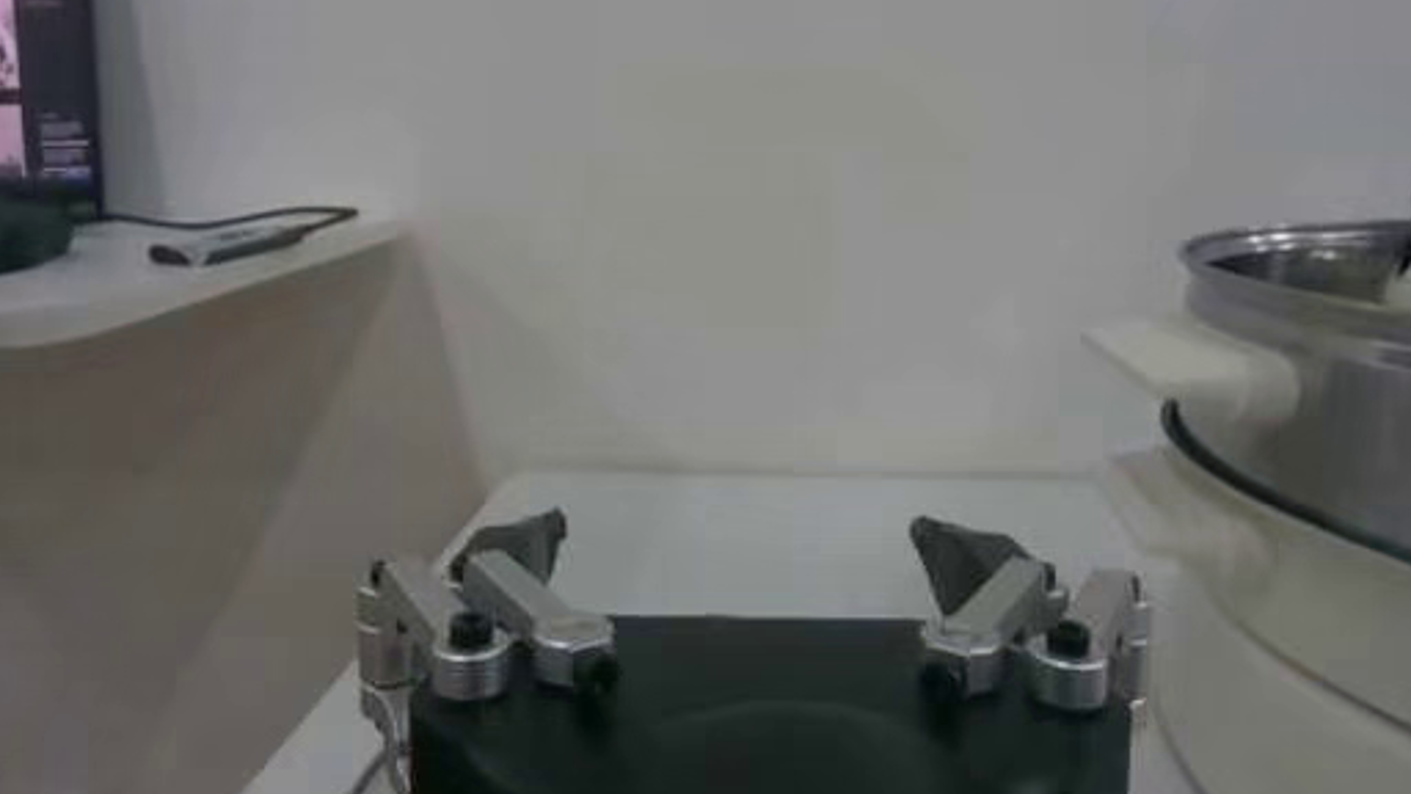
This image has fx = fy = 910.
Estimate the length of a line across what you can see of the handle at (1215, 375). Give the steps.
Actual size: about 8.3 cm
Edge pixels: (1094, 328), (1297, 407)
Size in the image = sqrt((1297 - 1094)^2 + (407 - 328)^2) = 218 px
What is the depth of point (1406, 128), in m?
0.615
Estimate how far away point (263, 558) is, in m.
0.789
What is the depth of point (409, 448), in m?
0.755
